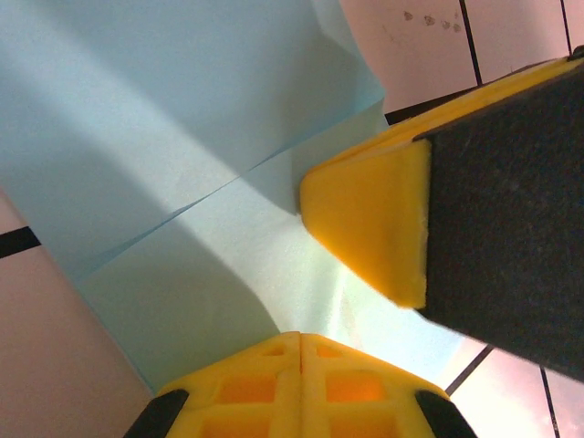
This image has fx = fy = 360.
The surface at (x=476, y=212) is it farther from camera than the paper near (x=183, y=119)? nope
